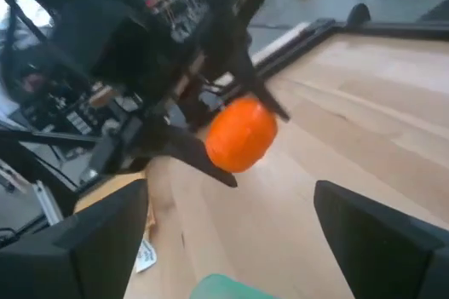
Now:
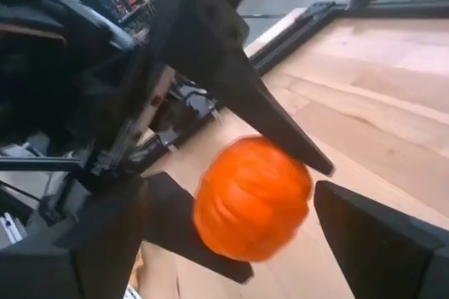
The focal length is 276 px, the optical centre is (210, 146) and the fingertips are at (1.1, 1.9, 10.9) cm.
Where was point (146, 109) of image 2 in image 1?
[183, 78]
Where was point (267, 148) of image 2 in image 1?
[255, 104]
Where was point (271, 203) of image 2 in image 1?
[253, 134]
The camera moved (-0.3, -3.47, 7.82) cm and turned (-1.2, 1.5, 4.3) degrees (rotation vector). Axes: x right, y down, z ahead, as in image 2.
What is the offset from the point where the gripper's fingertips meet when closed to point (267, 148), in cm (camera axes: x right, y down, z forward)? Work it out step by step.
Match in image 1: (255, 104)
Lens distortion: small
Corrected for the turn = (255, 104) rotated by (1.2, -1.5, -4.3) degrees = (244, 95)
Disparity in y = 95 - 148 = -53 px
Pixels from centre = 95 - 146 = -51 px
Depth = (focal length * move down - pixels from centre * move ahead) / disparity = (276 * (-3.47) - (-51) * 7.82) / (-53) = (-957.72 - (-398.82)) / (-53) = -558.9 / (-53) = 10.5 cm
Right of the camera = (x - centre x) * depth / focal length = (267 - 210) * 10.5 / 276 = 2.2 cm
Down from the camera = (y - centre y) * depth / focal length = (148 - 146) * 10.5 / 276 = 0.1 cm
Offset = (right, down, depth) - fingertips = (2.2, 0.1, 10.5) - (1.1, 1.9, 10.9) = (1.1, -1.8, -0.4) cm
Between the fingers? no
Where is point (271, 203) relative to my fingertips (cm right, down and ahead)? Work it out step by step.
Match in image 1: (253, 134)
Lens distortion: small
Corrected for the turn = (253, 134) rotated by (1.2, -1.5, -4.3) degrees = (244, 125)
Disparity in y = 125 - 203 = -78 px
Pixels from centre = 125 - 146 = -21 px
Depth = (focal length * move down - pixels from centre * move ahead) / disparity = (276 * (-3.47) - (-21) * 7.82) / (-78) = (-957.72 - (-164.22)) / (-78) = -793.5 / (-78) = 10.2 cm
Right of the camera = (x - centre x) * depth / focal length = (271 - 210) * 10.2 / 276 = 2.3 cm
Down from the camera = (y - centre y) * depth / focal length = (203 - 146) * 10.2 / 276 = 2.1 cm
Offset = (right, down, depth) - fingertips = (2.3, 2.1, 10.2) - (1.1, 1.9, 10.9) = (1.2, 0.2, -0.7) cm
Between the fingers? yes
